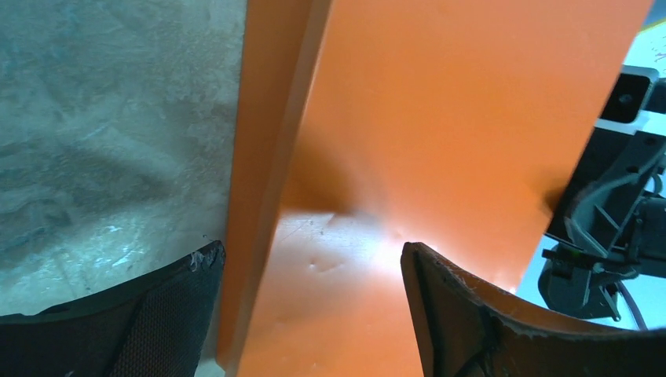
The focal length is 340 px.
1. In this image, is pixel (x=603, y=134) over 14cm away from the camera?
Yes.
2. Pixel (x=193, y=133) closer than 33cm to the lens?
Yes.
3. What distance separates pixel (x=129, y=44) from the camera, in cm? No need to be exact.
About 13cm from the camera.
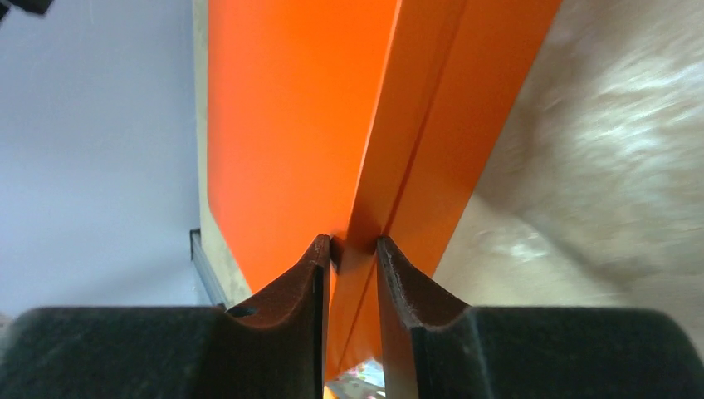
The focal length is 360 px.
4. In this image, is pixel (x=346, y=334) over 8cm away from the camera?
Yes.
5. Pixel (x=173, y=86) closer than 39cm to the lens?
No.
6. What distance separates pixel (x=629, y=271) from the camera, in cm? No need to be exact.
About 12cm from the camera.
